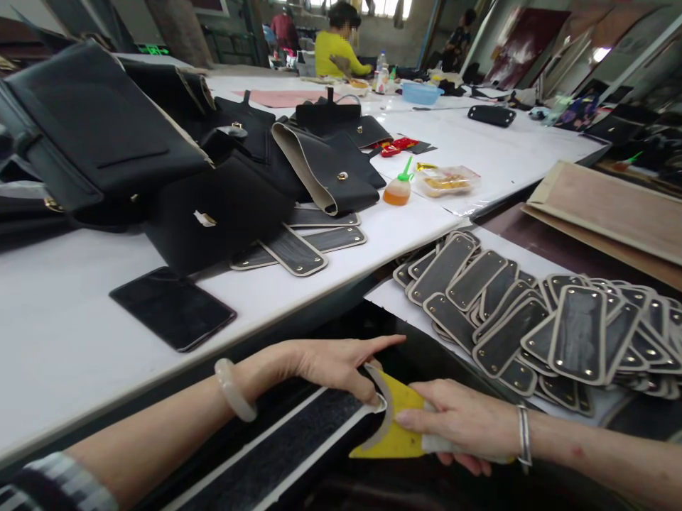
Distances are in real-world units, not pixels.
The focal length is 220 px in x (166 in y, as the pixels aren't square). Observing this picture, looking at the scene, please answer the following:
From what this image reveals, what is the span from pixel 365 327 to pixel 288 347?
0.868m

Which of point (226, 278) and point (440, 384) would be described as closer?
point (440, 384)

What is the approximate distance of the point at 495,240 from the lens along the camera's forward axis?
563mm

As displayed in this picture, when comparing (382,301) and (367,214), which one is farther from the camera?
(367,214)

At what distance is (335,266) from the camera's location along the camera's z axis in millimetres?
387

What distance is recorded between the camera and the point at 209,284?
357 millimetres

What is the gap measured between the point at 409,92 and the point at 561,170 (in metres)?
1.060

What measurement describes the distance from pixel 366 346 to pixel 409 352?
65.5 centimetres

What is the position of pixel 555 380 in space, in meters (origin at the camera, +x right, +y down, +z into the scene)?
(0.370, 0.287, 0.352)

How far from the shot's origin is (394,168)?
2.096 ft

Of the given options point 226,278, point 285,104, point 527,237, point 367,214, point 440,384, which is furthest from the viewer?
point 285,104

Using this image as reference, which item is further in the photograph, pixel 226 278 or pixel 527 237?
pixel 527 237

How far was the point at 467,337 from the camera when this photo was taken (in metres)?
0.384

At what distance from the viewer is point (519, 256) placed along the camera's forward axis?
529 mm

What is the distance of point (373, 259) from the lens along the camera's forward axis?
0.411m

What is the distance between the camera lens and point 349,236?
0.438 meters

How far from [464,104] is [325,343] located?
6.449ft

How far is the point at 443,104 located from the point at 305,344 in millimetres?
1797

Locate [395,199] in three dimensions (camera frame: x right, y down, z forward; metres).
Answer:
(0.133, -0.177, 0.509)

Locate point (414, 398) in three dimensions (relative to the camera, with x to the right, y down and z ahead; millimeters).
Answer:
(81, 205, 242)

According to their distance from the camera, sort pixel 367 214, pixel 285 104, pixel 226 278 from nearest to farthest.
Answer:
pixel 226 278
pixel 367 214
pixel 285 104

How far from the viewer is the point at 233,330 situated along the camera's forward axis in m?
0.319

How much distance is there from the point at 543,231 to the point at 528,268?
228mm
